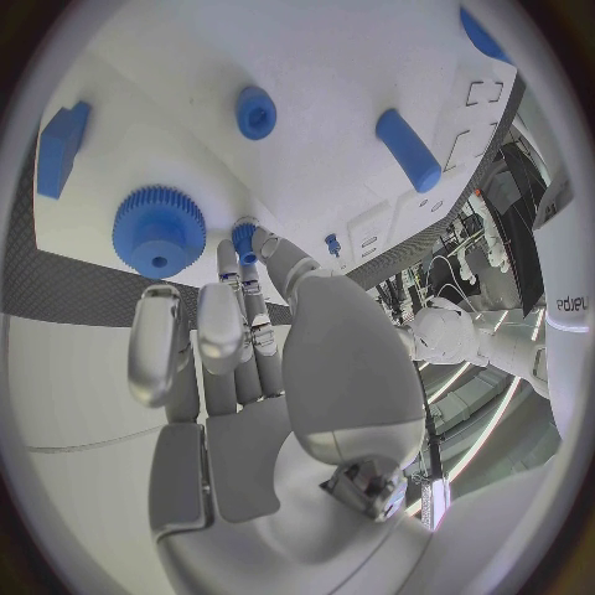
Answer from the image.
I'd like the distance from the camera to the spot at pixel 305,171. [millimetres] A rough figure will do. Reply in plain English.
In this image, the depth of the spot at pixel 305,171 is roughly 99 mm.
Measure the straight-line distance from the blue cylinder at 408,149 to the blue gear at 158,231. [millimetres] A rough figure will do. Reply in plain English.
The blue gear at 158,231 lies at a distance from the blue cylinder at 408,149 of about 134 mm.
30 mm — is the blue gear at 158,231 closer than that to the camera?
No
What's the depth of the spot at pixel 371,120 in this frame, in millimetres? A rough figure will do. Reply in plain English.
The depth of the spot at pixel 371,120 is 69 mm.
What's the depth of the blue cylinder at 408,149 in this frame, in millimetres? A rough figure will do. Reply in plain English.
Judging by eye, the blue cylinder at 408,149 is 57 mm from the camera.
Can you tell how much farther the camera is from the spot at pixel 191,246 than from the spot at pixel 298,122, in millimetres? A rough figure will do. Reply in plain English.
In this image, the spot at pixel 191,246 is behind the spot at pixel 298,122 by roughly 33 mm.
What is the distance between the camera and the spot at pixel 413,223, in millimetres? A rough figure will do. Reply in plain English.
Measured from the camera, the spot at pixel 413,223 is 222 mm away.
50 mm: is the spot at pixel 367,132 farther than that from the camera?
Yes
